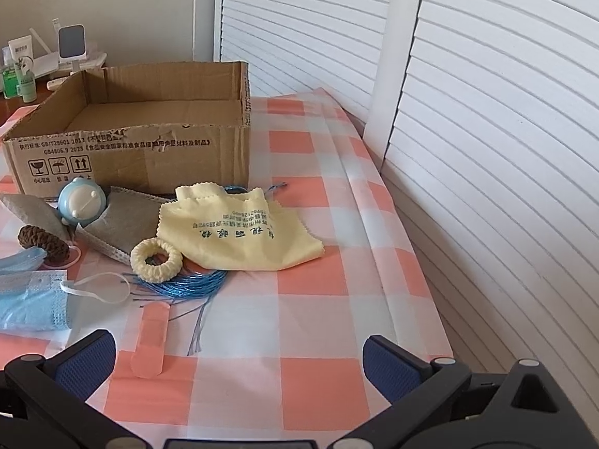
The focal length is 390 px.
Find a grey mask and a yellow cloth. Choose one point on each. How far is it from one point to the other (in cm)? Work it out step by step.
Grey mask: at (119, 223), depth: about 32.1 cm
Yellow cloth: at (238, 228), depth: about 32.0 cm
Difference in the image plane: about 10.3 cm
Depth difference = 32.1 - 32.0 = 0.1 cm
Distance = sqrt(difference in the image plane^2 + depth difference^2) = sqrt(10.3^2 + 0.1^2) = 10.3 cm
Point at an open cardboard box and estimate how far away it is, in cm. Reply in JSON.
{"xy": [135, 151], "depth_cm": 33.6}
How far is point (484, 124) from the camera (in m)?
0.324
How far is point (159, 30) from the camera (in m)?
0.987
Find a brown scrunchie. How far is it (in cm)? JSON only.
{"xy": [44, 243], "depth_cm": 27.2}
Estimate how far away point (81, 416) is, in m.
0.068
